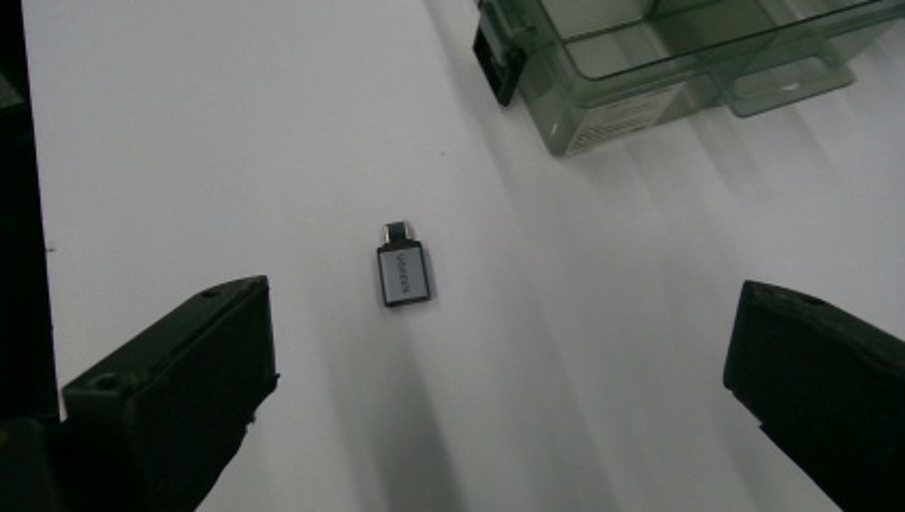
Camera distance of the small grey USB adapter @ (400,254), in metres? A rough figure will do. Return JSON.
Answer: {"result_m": 0.14}
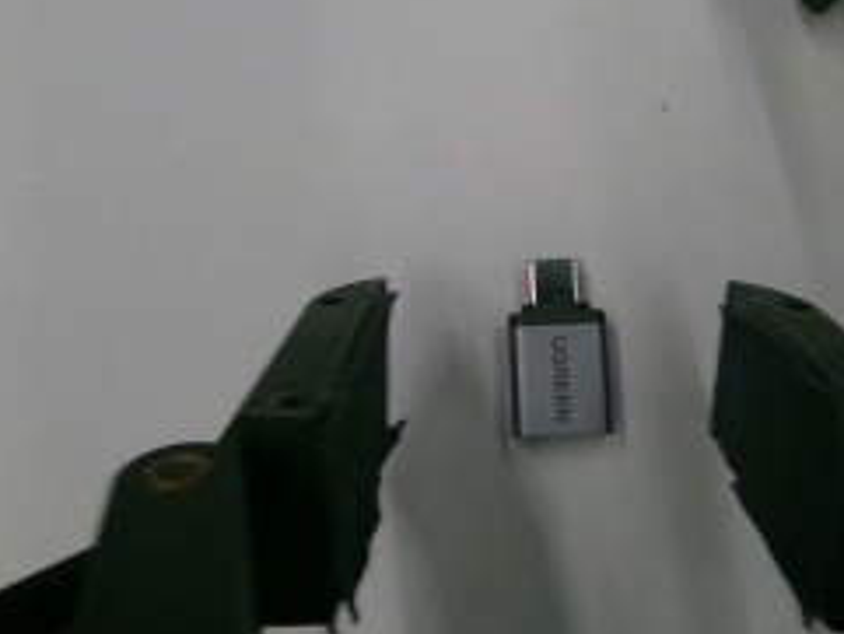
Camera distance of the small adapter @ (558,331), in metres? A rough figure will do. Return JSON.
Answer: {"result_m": 0.11}
